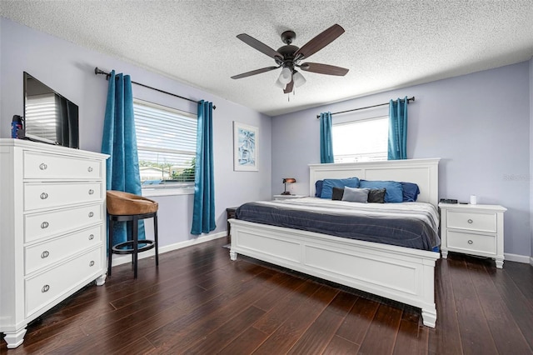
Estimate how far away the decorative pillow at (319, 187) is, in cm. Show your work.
Edge pixels: (319, 180), (317, 197)
Physical span ≈ 33.1 cm
Apparent span = √((319 − 317)² + (197 − 180)²) = 17 px
Focal length ≈ 220 px
Depth = focal length × physical span / apparent span = 220 × 33.1 / 17 = 428.4 cm
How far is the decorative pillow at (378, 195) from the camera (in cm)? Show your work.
Edge pixels: (367, 195), (385, 195)
Physical span ≈ 26.7 cm
Apparent span = 385 − 367 = 18 px
Depth = focal length × physical span / apparent span = 220 × 26.7 / 18 = 326.3 cm
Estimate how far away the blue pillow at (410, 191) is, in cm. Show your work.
Edge pixels: (410, 182), (410, 201)
Physical span ≈ 29.6 cm
Apparent span = 201 − 182 = 19 px
Depth = focal length × physical span / apparent span = 220 × 29.6 / 19 = 342.7 cm
